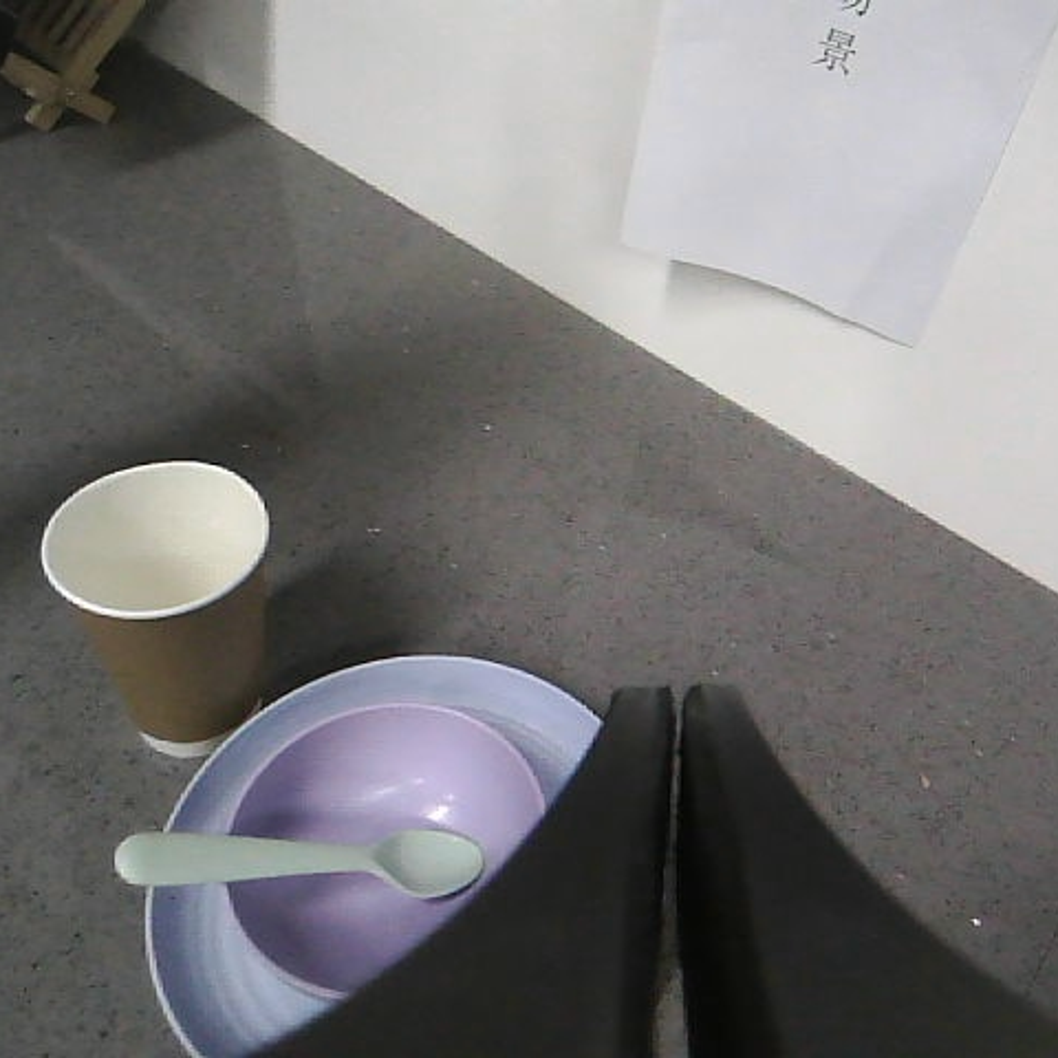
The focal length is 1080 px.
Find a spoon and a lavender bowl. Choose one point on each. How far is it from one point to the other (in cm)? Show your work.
Spoon: at (422, 860), depth ≈ 49.8 cm
Lavender bowl: at (382, 770), depth ≈ 50.9 cm
Gap in the image plane ≈ 4.4 cm
Depth gap = 50.9 − 49.8 = 1.1 cm
Straight-line distance = √(gap in the image plane² + depth gap²) = √(4.4² + 1.1²) = 4.5 cm
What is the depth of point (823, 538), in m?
0.699
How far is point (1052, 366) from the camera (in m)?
0.621
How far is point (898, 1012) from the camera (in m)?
0.062
